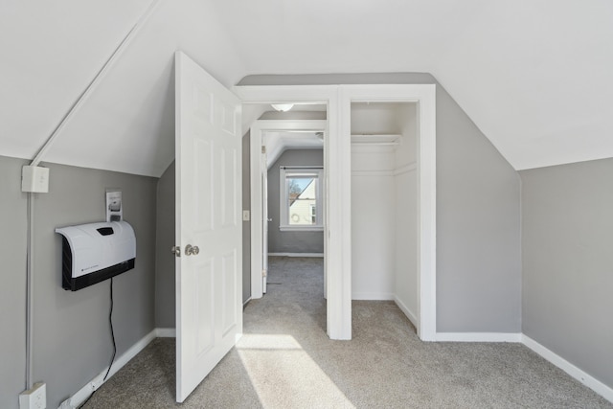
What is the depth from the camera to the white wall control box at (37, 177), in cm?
127.0
